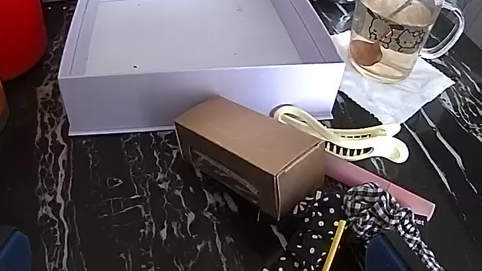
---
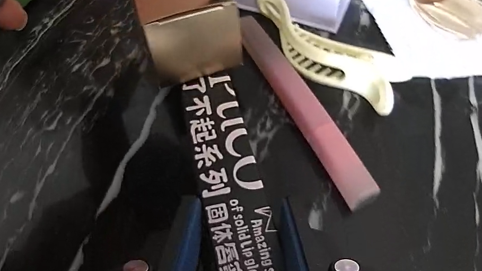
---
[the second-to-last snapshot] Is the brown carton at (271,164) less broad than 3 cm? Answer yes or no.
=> No.
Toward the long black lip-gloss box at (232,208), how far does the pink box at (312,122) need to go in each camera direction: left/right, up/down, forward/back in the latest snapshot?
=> Left: 3.7 cm; down: 3.5 cm; back: 2.0 cm.
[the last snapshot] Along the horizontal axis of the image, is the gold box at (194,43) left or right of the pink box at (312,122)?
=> Left.
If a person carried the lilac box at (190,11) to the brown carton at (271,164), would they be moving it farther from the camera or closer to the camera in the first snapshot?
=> Closer.
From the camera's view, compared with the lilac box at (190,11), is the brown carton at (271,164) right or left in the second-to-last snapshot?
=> Right.
